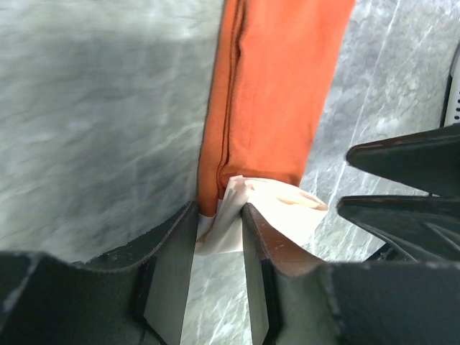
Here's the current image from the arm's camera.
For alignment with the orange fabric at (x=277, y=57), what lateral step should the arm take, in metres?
right by 0.031
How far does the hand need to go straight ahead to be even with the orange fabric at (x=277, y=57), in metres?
0.064
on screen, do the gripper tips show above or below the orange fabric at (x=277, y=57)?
below
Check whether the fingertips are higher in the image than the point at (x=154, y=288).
yes
